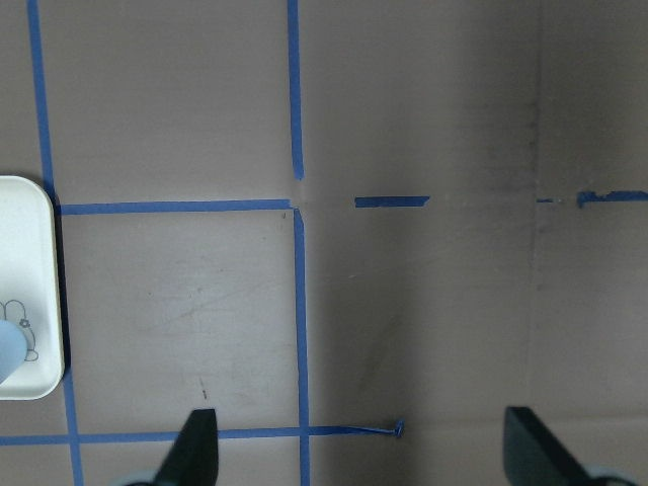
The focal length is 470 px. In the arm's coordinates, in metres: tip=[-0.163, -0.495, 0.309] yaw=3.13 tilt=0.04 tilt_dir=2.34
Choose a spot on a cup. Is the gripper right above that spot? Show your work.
Cup: at (12, 338)
Spot straight below the gripper: (330, 261)
Offset right in the image: about -0.307 m
Offset up in the image: about -0.067 m
Image right, in the arm's axes = (cos(yaw), sin(yaw)) = (cos(3.13), sin(3.13)) = (-1.000, 0.012)
Image up, in the arm's axes = (-sin(yaw), cos(yaw)) = (-0.012, -1.000)
Move = offset right * image right + offset up * image up = -0.307 * (-1.000, 0.012) + (-0.067) * (-0.012, -1.000) = (0.308, 0.063) m
Target = tip + move = (-0.163, -0.495) + (0.308, 0.063) = (0.145, -0.432) m
Distance to move = sqrt(0.308^2 + 0.063^2) = 0.314 m
Lined up (within 0.02 m)? 0.314 >= 0.02, so no
